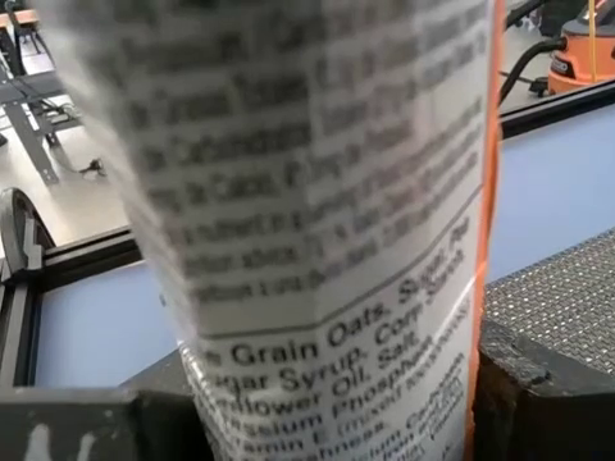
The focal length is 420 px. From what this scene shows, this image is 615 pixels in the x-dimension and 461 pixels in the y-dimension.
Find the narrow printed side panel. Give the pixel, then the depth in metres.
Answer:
[328,295], 0.047 metres

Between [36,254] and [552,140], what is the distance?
435mm

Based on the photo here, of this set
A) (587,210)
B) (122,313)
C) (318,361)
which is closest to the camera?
(318,361)

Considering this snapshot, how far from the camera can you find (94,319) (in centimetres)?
23.7

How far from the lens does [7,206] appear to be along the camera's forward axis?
0.281m

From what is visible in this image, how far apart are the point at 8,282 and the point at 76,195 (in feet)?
7.136

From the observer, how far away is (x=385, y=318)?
0.051 meters

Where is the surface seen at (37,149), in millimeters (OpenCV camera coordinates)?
(-1434, -432, 2185)

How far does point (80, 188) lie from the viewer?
2.213 meters

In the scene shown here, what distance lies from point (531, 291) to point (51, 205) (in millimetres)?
2345

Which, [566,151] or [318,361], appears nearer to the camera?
[318,361]

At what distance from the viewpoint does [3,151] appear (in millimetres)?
2632

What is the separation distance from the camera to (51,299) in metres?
0.258

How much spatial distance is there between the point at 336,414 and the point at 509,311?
0.657ft

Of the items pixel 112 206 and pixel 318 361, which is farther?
pixel 112 206

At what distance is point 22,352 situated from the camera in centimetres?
20.5

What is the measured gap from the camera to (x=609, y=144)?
14.55 inches

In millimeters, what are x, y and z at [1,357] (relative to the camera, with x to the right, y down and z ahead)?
(-151, 63, 202)
